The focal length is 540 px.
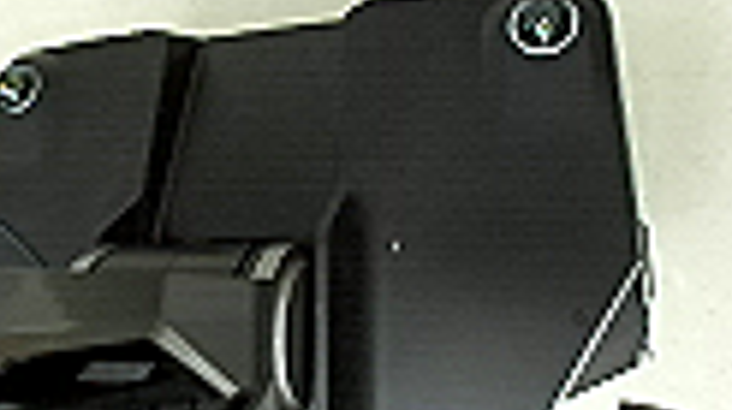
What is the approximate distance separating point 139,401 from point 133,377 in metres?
0.024

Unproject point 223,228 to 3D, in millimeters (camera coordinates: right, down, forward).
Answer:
(-131, 21, 492)

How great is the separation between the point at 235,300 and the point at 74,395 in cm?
9.4

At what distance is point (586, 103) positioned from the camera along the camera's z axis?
41.6 cm

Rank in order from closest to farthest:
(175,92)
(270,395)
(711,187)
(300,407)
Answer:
(270,395) → (300,407) → (175,92) → (711,187)

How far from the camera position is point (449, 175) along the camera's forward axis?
424 mm

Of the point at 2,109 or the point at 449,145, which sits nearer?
the point at 449,145

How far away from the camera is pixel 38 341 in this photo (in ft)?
0.723

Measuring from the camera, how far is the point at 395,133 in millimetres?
439

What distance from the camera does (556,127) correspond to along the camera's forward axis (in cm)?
41.7

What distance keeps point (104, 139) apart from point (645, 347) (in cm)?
51.3

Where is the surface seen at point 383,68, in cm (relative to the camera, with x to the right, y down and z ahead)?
(1.5, -11.8, 45.7)

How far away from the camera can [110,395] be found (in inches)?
11.30

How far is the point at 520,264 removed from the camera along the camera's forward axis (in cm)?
39.9

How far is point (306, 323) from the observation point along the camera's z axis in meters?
0.378

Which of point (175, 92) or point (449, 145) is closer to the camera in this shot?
point (449, 145)

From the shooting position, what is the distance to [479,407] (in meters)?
0.382

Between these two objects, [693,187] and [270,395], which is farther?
[693,187]

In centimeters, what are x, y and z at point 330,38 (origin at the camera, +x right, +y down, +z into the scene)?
(-3.6, -16.9, 53.5)

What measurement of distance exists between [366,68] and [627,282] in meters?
0.264

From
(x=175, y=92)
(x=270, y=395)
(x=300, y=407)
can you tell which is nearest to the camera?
(x=270, y=395)

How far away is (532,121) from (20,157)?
1.655ft

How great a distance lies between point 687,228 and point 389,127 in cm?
41.8
